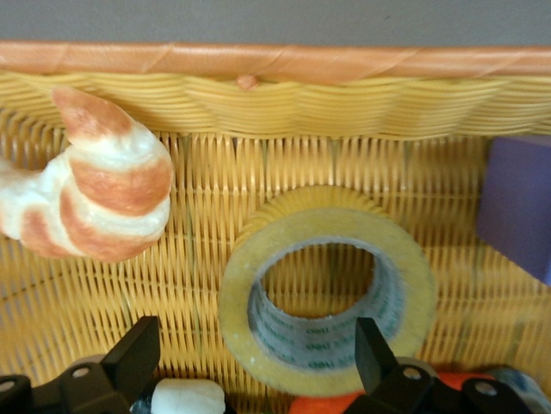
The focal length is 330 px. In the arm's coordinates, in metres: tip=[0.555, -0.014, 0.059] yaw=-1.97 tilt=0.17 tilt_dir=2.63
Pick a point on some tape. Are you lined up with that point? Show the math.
Tape: pixel (299, 355)
Going straight down, the gripper lands at: (260, 308)
Gap right in the picture ~ 0.020 m
Gap up in the picture ~ -0.030 m
Picture right, in the arm's axes = (cos(yaw), sin(yaw)) = (cos(-1.97), sin(-1.97)) = (-0.389, -0.921)
Picture up, in the arm's axes = (-sin(yaw), cos(yaw)) = (0.921, -0.389)
Move = gap right * picture right + gap up * picture up = 0.020 * (-0.389, -0.921) + (-0.030) * (0.921, -0.389) = (-0.035, -0.007) m
Target = tip + move = (0.555, -0.014) + (-0.035, -0.007) = (0.520, -0.021) m
Distance to move = sqrt((-0.035)**2 + (-0.007)**2) = 0.036 m
Lined up (within 0.02 m)? 0.036 >= 0.02, so no
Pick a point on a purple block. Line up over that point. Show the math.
Purple block: pixel (513, 222)
Going straight down, the gripper lands at: (260, 308)
Gap right in the picture ~ 0.132 m
Gap up in the picture ~ 0.050 m
Picture right, in the arm's axes = (cos(yaw), sin(yaw)) = (cos(-1.97), sin(-1.97)) = (-0.389, -0.921)
Picture up, in the arm's axes = (-sin(yaw), cos(yaw)) = (0.921, -0.389)
Move = gap right * picture right + gap up * picture up = 0.132 * (-0.389, -0.921) + 0.050 * (0.921, -0.389) = (-0.005, -0.141) m
Target = tip + move = (0.555, -0.014) + (-0.005, -0.141) = (0.550, -0.155) m
Distance to move = sqrt((-0.005)**2 + (-0.141)**2) = 0.141 m
Lined up before moving (within 0.02 m)? 0.141 >= 0.02, so no
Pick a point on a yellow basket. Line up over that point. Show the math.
Yellow basket: pixel (256, 122)
Going straight down, the gripper lands at: (260, 308)
Gap right in the picture ~ 0.000 m
Gap up in the picture ~ 0.102 m
Picture right, in the arm's axes = (cos(yaw), sin(yaw)) = (cos(-1.97), sin(-1.97)) = (-0.389, -0.921)
Picture up, in the arm's axes = (-sin(yaw), cos(yaw)) = (0.921, -0.389)
Move = gap right * picture right + gap up * picture up = 0.000 * (-0.389, -0.921) + 0.102 * (0.921, -0.389) = (0.094, -0.040) m
Target = tip + move = (0.555, -0.014) + (0.094, -0.040) = (0.649, -0.054) m
Distance to move = sqrt(0.094**2 + (-0.040)**2) = 0.102 m
Lined up before moving (within 0.02 m)? 0.102 >= 0.02, so no
